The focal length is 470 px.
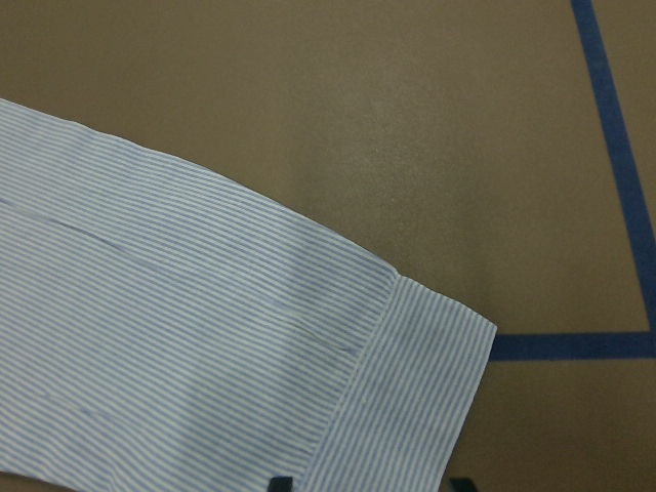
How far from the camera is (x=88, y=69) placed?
0.262m

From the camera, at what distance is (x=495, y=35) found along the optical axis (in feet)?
0.778

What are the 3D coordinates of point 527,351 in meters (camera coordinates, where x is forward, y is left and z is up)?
(0.180, -0.075, -0.041)

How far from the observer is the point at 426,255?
0.199 m

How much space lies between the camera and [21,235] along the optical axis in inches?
8.93

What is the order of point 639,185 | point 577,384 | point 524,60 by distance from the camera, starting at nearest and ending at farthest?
point 577,384 → point 639,185 → point 524,60

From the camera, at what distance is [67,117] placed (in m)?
0.251

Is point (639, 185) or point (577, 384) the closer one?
point (577, 384)

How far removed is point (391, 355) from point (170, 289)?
0.324 feet

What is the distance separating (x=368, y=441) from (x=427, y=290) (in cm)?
6.2

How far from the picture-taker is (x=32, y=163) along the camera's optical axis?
24.2cm

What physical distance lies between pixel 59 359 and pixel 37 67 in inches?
6.73

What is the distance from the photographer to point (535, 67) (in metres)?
0.227

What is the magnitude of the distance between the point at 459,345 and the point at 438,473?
0.046 meters

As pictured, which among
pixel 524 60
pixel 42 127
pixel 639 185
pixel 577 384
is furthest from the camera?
pixel 42 127

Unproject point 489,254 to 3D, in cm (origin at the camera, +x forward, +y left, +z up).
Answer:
(19.6, -6.6, -0.4)

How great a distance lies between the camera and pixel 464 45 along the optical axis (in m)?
0.237

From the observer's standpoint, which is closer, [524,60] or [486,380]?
[486,380]

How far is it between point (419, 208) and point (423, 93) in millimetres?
62

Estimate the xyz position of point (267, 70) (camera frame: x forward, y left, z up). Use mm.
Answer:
(246, 32, 91)

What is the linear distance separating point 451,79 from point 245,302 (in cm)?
14.5

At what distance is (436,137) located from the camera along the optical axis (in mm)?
219

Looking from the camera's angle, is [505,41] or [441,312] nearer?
[441,312]
